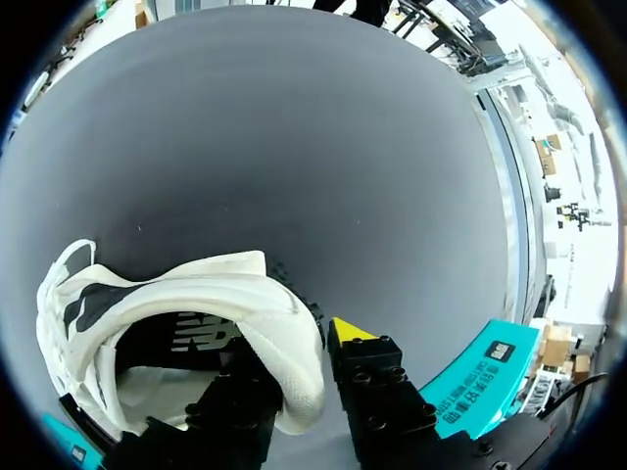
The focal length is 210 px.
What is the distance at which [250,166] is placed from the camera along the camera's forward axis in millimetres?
160

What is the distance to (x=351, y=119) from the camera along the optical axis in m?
0.195

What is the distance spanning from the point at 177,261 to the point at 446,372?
398 millimetres

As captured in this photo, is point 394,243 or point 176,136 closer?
point 176,136

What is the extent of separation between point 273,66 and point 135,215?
0.207 metres

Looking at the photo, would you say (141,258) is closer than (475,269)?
Yes

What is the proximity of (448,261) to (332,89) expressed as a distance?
0.264 metres

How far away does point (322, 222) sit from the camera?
18.0cm

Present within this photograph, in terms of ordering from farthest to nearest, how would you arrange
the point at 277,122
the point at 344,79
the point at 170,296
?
the point at 344,79 > the point at 277,122 > the point at 170,296

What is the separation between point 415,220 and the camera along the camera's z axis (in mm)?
219

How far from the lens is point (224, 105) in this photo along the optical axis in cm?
15.1

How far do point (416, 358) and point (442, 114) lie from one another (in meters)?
0.397

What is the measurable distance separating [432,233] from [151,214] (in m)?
0.299

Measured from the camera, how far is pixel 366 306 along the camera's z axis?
19.3 cm

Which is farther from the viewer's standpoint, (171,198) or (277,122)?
(277,122)

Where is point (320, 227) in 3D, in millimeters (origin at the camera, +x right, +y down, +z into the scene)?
(8, -11, 179)

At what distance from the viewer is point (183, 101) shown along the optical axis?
0.137 m

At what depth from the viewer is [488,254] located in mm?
293

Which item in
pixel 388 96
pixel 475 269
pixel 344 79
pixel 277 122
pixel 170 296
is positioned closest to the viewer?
pixel 170 296

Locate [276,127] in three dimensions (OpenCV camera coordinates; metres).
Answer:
(-0.032, -0.103, 0.168)

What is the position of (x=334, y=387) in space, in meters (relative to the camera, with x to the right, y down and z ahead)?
(0.024, 0.155, 0.178)

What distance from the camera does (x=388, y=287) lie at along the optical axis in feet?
0.664

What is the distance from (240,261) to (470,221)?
0.340 m
